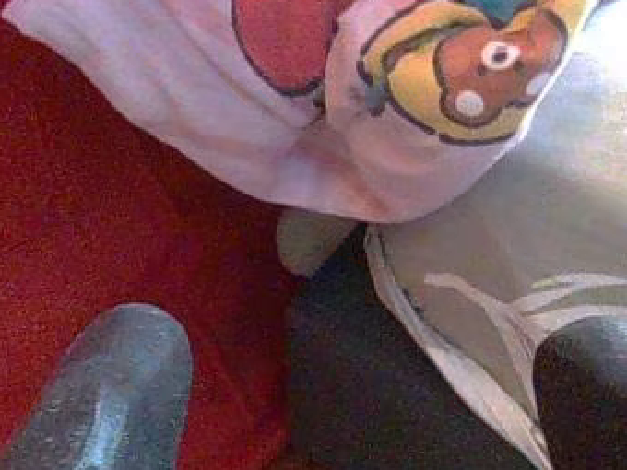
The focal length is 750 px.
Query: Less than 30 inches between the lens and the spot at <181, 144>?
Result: yes
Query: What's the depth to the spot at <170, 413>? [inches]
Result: 3.3 inches, roughly.
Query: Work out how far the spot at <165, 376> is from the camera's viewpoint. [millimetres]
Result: I'd estimate 85 millimetres.
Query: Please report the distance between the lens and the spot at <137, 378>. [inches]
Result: About 3.1 inches from the camera.
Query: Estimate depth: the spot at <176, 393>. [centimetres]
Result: Estimated at 8.9 centimetres.
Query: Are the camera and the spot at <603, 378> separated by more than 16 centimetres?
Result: no
